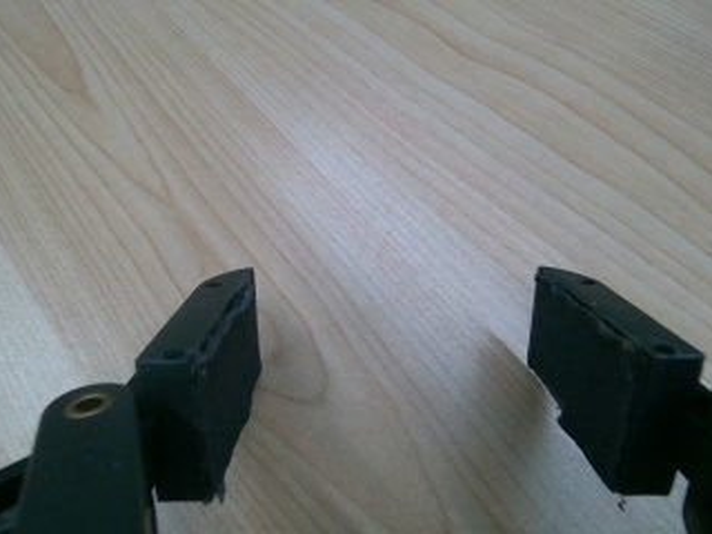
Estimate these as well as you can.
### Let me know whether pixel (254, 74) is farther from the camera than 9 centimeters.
yes

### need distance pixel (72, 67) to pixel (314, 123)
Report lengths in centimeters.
about 8.1 centimeters

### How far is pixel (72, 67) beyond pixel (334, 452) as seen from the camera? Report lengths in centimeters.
about 5.4 centimeters

